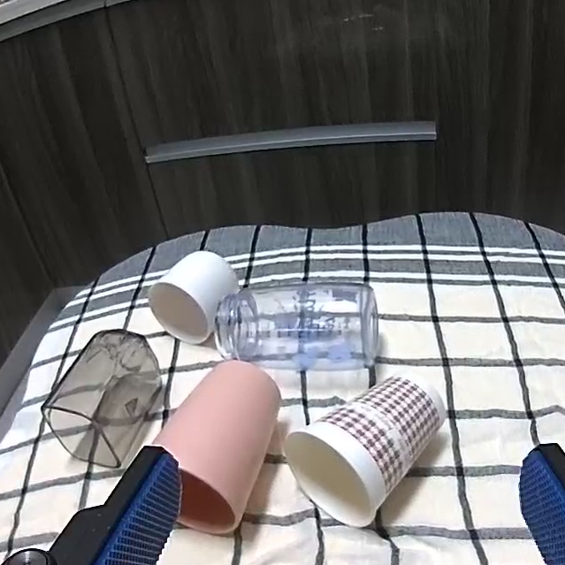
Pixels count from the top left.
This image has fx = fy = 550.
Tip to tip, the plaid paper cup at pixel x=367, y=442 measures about 0.104 m.
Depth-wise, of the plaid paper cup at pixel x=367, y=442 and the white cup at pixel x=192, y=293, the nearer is the plaid paper cup.
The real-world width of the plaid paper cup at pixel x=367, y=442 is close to 0.063 m.
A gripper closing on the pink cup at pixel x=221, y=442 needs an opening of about 0.069 m.
